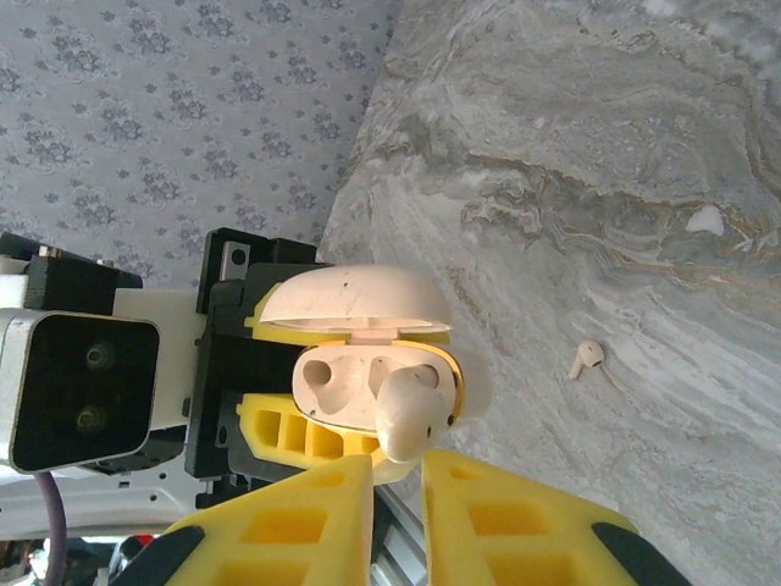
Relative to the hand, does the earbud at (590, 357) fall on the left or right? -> Right.
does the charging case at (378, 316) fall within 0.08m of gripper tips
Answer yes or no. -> Yes.
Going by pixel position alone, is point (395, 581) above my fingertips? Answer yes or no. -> No.
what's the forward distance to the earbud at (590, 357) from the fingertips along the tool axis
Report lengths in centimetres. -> 20.0cm.
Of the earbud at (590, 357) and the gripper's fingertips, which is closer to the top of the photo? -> The earbud at (590, 357).
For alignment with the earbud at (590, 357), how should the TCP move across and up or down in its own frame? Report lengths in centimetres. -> 13.2cm right, 10.2cm down.
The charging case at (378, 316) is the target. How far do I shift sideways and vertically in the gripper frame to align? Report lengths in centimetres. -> 0.4cm left, 2.1cm up.
